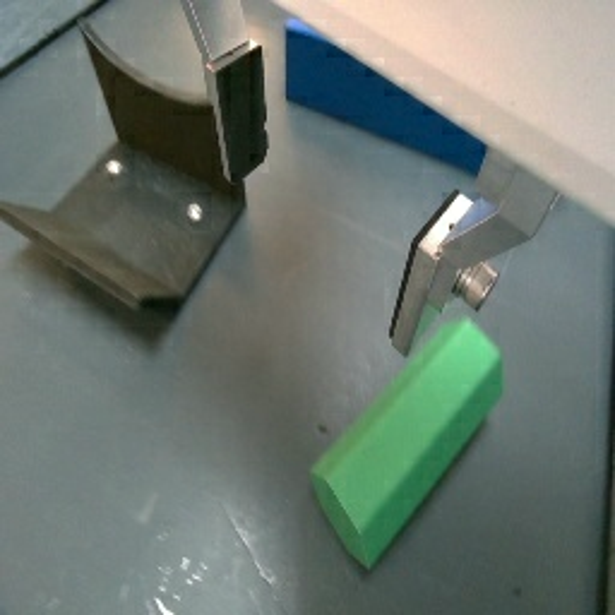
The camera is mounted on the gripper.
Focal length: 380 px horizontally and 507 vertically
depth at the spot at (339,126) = 32.3cm
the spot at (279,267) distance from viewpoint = 25.6cm
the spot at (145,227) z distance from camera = 26.1cm
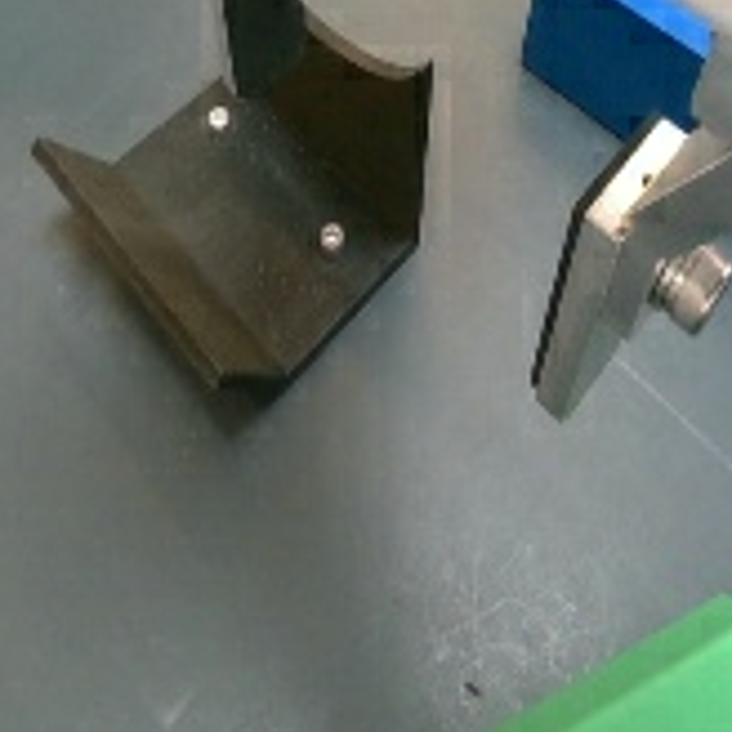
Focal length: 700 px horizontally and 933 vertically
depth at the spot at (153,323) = 28.5cm
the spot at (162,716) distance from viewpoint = 22.4cm
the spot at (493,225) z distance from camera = 30.8cm
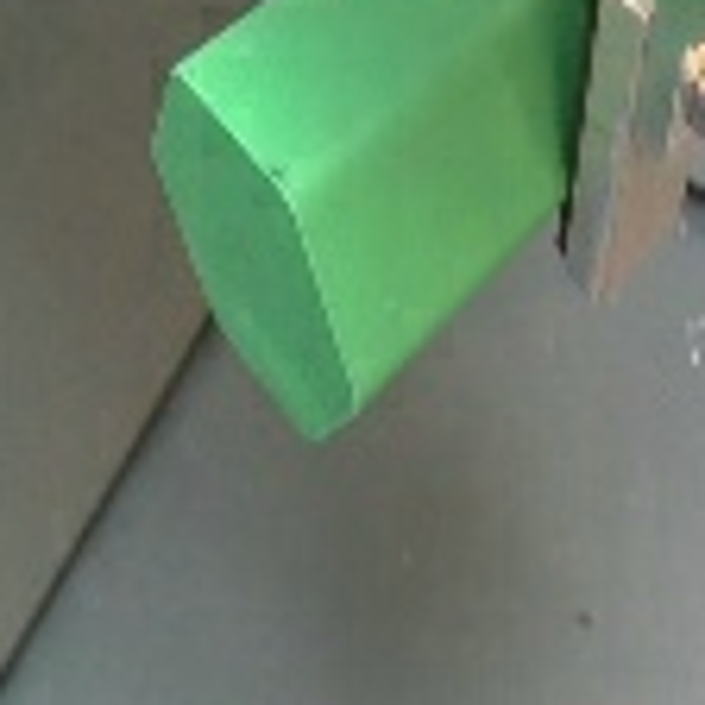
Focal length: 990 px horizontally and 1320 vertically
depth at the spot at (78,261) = 30.1cm
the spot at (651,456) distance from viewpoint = 31.4cm
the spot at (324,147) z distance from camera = 11.5cm
